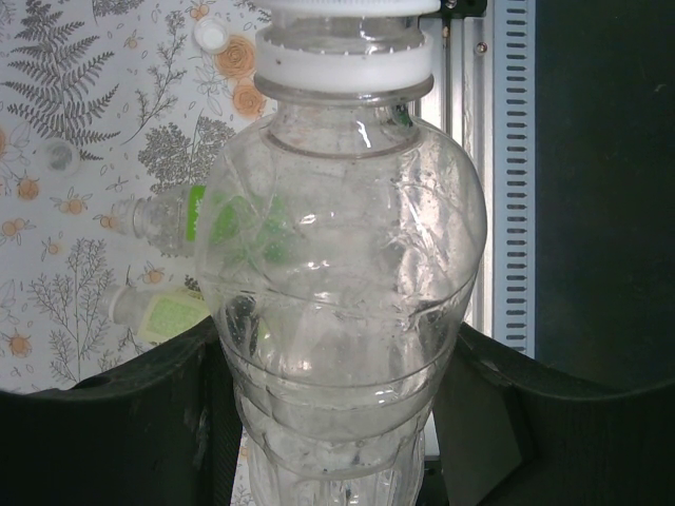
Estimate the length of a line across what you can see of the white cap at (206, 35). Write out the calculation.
Actual span ≈ 3.0 cm
Endpoints: (194, 35), (227, 35)
Apparent span = 227 - 194 = 33 px
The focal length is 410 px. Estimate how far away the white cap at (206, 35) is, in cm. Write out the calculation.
Depth = focal length * actual span / apparent span = 410 * 3.0 / 33 = 37.3 cm
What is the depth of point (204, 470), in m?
0.10
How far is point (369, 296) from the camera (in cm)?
7.7
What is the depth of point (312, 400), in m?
0.08
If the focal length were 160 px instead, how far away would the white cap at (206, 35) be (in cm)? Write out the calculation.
Depth = focal length * actual span / apparent span = 160 * 3.0 / 33 = 14.5 cm
